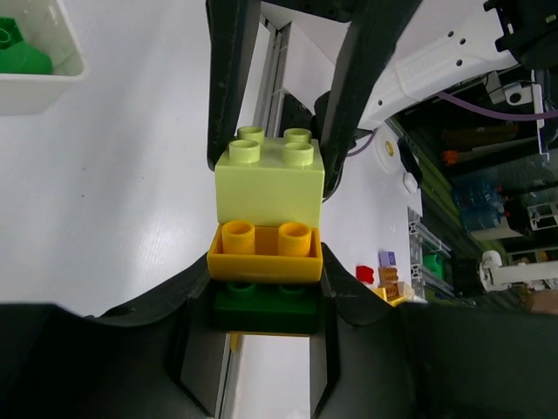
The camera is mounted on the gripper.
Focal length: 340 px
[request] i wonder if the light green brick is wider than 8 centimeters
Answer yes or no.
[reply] No
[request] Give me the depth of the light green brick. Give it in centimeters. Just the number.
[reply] 10.3
